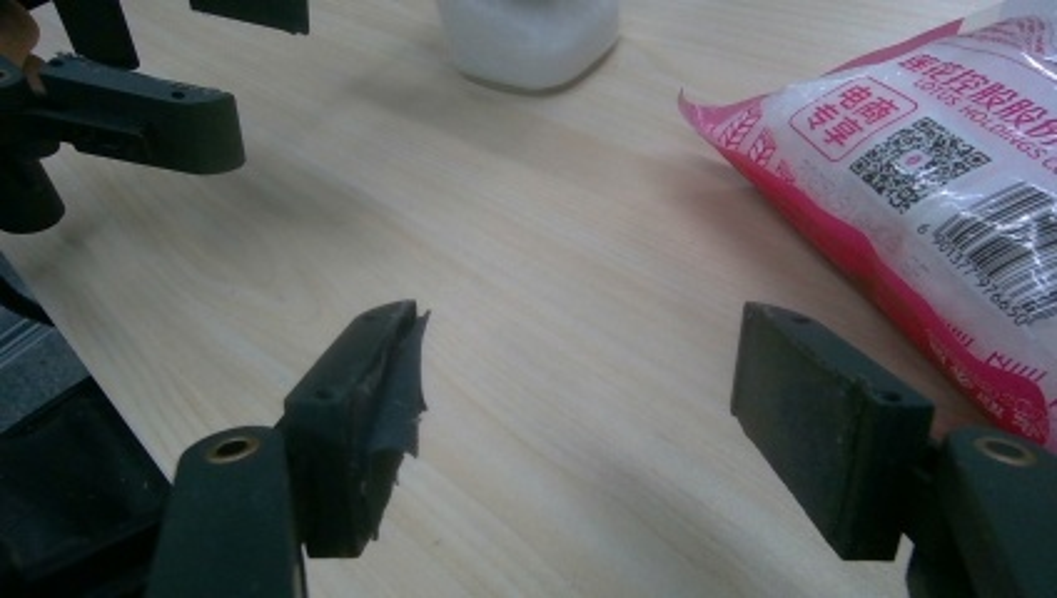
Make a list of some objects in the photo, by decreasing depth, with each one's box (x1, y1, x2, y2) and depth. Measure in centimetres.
- white plastic container: [436, 0, 618, 92]; 23.1 cm
- pink plastic package: [681, 0, 1057, 451]; 13.0 cm

